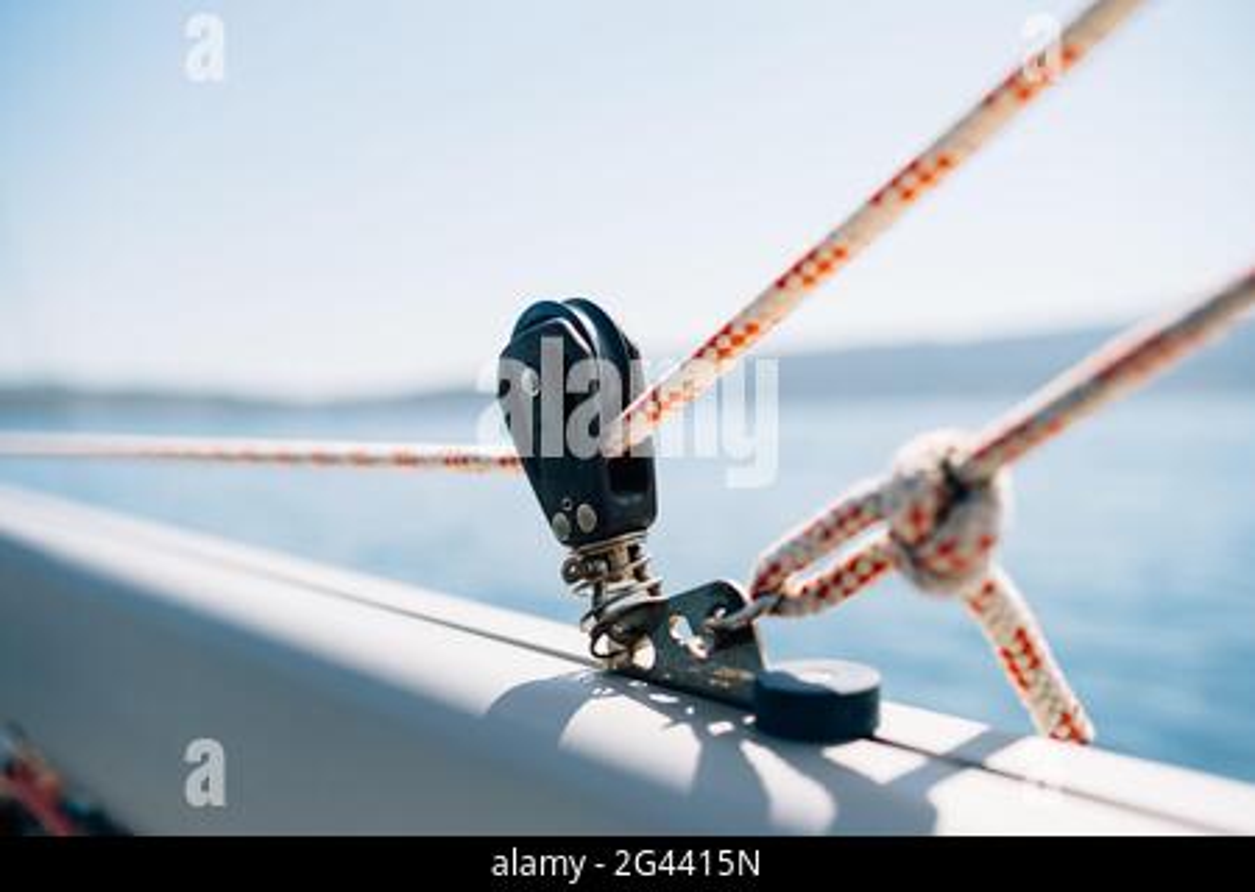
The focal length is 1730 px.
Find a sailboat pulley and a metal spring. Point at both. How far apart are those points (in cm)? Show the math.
Sailboat pulley: at (617, 522), depth ≈ 39.9 cm
Metal spring: at (614, 595), depth ≈ 40.1 cm
Difference across the image ≈ 1.7 cm
Depth difference = 40.1 - 39.9 = 0.2 cm
Distance = √(difference across the image² + depth difference²) = √(1.7² + 0.2²) = 1.7 cm
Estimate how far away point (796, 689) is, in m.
0.348
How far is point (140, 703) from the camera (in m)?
0.506
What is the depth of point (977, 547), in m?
0.306
